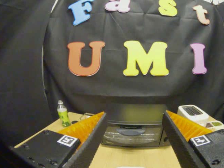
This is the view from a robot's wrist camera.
Query: Distance of pixel (54,70) from the lens? Use centimeters.
Result: 85.6
Query: Let me know the depth of the black toaster oven at (133,126). Use centimeters.
Result: 38.6
Query: Looking at this photo, would you say the green label at (63,114) is nearer to the camera than the white pop-up toaster at (193,113)?
Result: no
Query: What's the depth of pixel (121,145) in this frame? Use centimeters.
Result: 44.5
Query: Estimate how far from the lens pixel (221,55) is. Use centimeters.
Result: 65.3
Query: I'd like the distance from the camera to pixel (172,23). Use centimeters.
Result: 74.8
